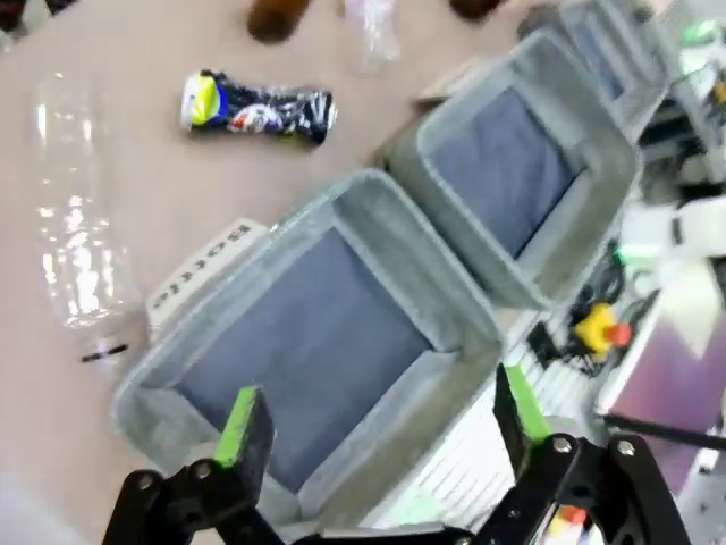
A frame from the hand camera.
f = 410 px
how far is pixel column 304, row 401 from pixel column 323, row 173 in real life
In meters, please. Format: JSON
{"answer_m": 0.215}
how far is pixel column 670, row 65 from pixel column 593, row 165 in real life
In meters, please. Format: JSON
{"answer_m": 1.337}
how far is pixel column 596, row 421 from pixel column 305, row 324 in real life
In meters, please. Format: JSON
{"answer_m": 0.714}
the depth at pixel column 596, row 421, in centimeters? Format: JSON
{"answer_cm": 74.2}
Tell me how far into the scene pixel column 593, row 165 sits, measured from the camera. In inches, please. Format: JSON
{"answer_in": 19.6}
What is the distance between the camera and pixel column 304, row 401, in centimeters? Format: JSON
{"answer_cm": 36.5}
